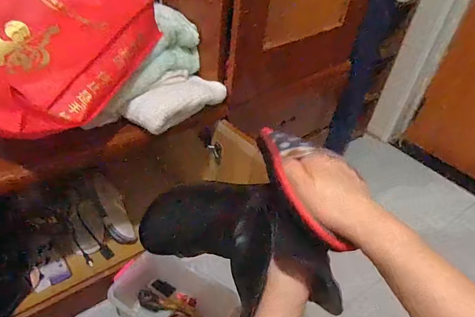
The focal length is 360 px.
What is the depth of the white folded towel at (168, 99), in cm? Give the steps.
Edges: (134, 124), (218, 81)
True span: about 19.4 cm
Span in pixels = sqrt((218 - 134)^2 + (124 - 81)^2) = 94 px
Depth = focal length * true span / span in pixels = 360 * 19.4 / 94 = 74.3 cm
